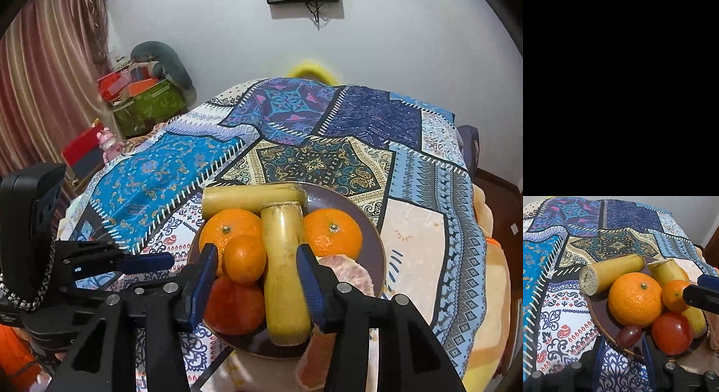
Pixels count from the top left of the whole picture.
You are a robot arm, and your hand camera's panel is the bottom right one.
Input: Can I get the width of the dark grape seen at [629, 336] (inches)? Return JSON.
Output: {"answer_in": 1.1}
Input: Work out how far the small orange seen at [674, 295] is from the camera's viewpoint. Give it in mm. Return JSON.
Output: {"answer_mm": 127}
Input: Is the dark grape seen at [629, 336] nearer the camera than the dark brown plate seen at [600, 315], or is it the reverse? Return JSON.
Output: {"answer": "dark grape"}
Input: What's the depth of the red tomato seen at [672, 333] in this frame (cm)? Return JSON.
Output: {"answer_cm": 12.8}
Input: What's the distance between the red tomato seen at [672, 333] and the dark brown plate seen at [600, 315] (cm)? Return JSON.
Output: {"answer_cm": 8.1}
